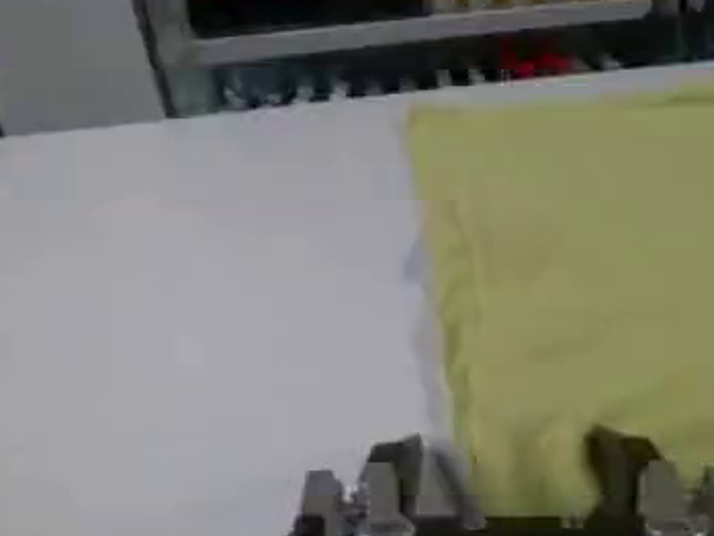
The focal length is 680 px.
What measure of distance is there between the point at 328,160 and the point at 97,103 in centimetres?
161.4

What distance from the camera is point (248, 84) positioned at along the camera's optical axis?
5.180 ft

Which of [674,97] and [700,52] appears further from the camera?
[700,52]

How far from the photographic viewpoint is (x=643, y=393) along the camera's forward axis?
0.238 m

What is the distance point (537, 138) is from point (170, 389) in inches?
11.82

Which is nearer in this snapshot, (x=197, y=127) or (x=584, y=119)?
(x=584, y=119)

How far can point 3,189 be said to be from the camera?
55.1 cm

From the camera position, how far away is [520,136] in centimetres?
47.5

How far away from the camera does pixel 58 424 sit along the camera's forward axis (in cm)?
29.5

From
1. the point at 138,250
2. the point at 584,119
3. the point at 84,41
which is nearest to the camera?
the point at 138,250

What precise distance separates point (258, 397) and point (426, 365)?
2.78 inches

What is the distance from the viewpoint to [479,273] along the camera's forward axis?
1.085 ft

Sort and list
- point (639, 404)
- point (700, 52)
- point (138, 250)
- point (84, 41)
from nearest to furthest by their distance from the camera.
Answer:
point (639, 404)
point (138, 250)
point (700, 52)
point (84, 41)

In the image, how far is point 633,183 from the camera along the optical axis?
0.394 m

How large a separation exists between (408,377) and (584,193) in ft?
0.595

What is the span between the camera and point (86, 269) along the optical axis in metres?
0.417

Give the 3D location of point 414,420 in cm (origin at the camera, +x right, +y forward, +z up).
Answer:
(2.3, 26.0, -5.9)

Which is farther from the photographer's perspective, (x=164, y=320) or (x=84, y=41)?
(x=84, y=41)

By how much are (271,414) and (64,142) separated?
1.460 ft

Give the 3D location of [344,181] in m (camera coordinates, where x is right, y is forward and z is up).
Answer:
(-0.006, 0.473, 0.059)

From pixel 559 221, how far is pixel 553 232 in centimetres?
1.4

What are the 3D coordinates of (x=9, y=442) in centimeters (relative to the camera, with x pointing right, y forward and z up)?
(-13.5, 29.0, -7.0)

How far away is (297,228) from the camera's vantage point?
0.421m
